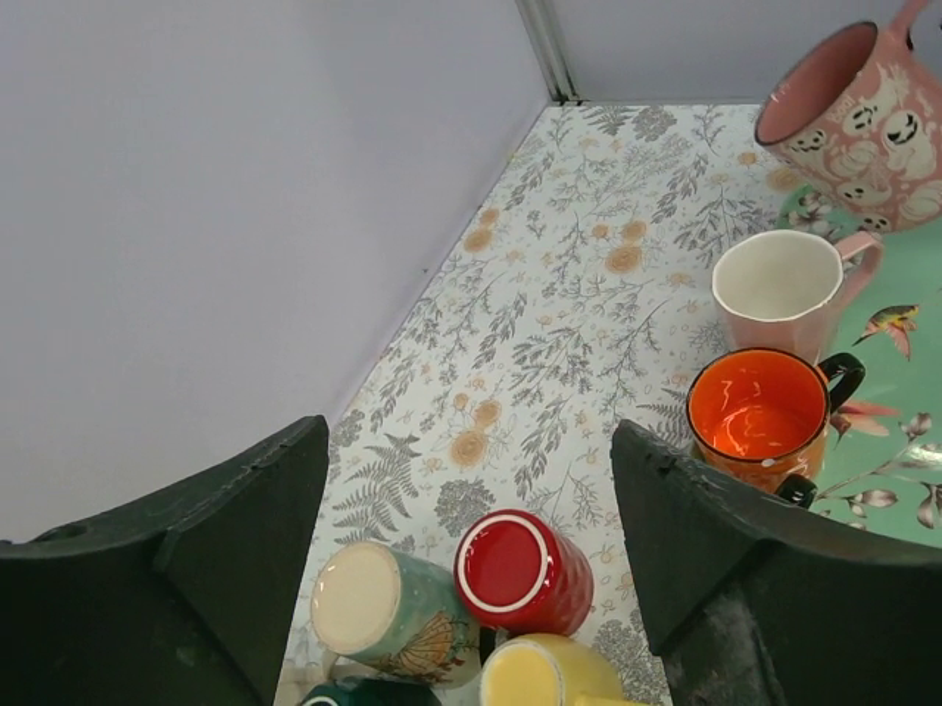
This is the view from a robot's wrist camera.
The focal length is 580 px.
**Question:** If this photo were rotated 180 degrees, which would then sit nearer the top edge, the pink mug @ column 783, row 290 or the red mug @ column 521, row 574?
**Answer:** the red mug

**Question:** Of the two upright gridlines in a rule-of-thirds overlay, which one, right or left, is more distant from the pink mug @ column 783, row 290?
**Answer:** left

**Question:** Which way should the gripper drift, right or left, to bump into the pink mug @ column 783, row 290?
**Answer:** right

